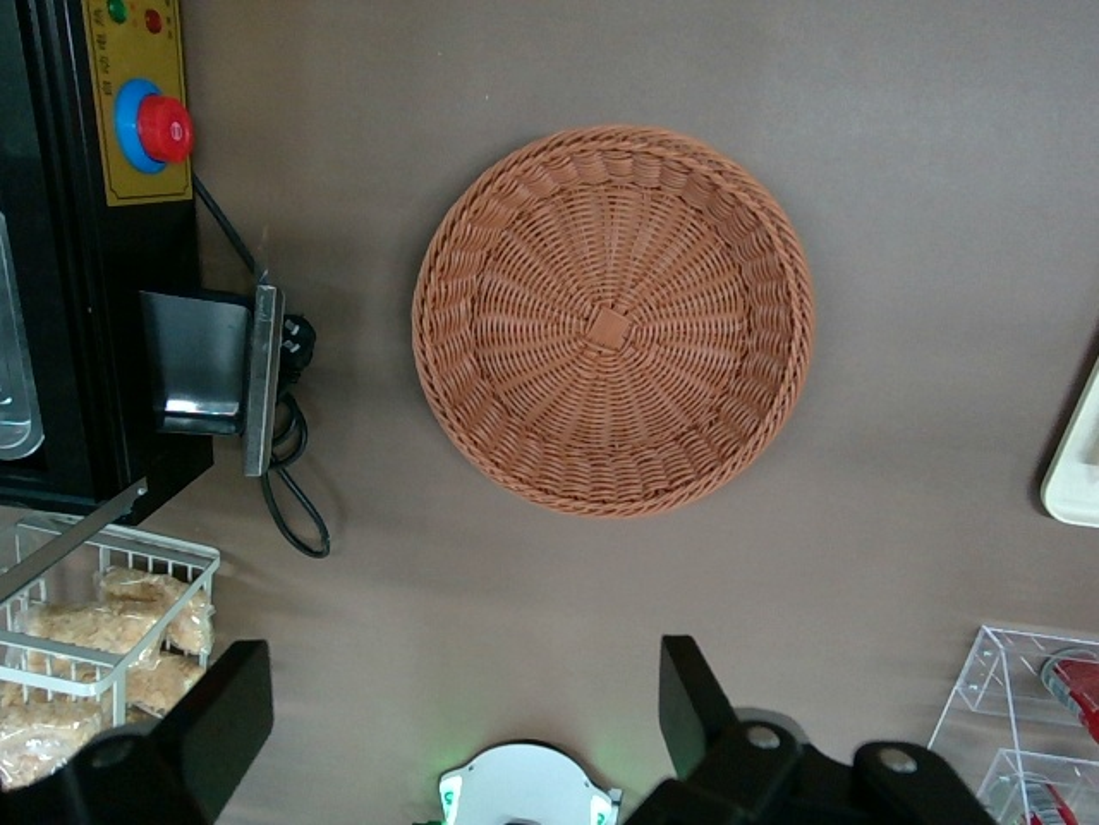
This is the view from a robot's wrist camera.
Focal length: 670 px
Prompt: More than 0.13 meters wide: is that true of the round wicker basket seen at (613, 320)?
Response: yes

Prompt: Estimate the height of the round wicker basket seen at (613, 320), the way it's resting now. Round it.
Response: 0.06 meters

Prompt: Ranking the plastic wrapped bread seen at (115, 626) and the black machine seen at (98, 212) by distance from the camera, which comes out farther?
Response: the plastic wrapped bread

